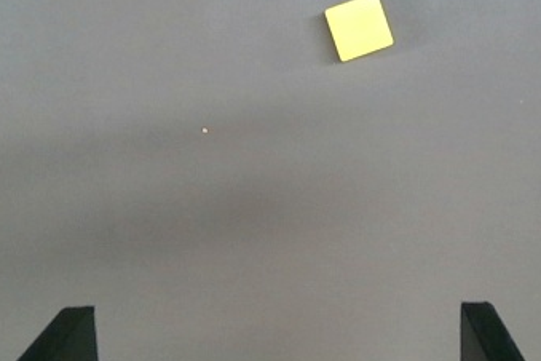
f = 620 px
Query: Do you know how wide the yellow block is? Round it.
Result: 2 inches
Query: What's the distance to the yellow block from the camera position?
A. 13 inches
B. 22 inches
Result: B.
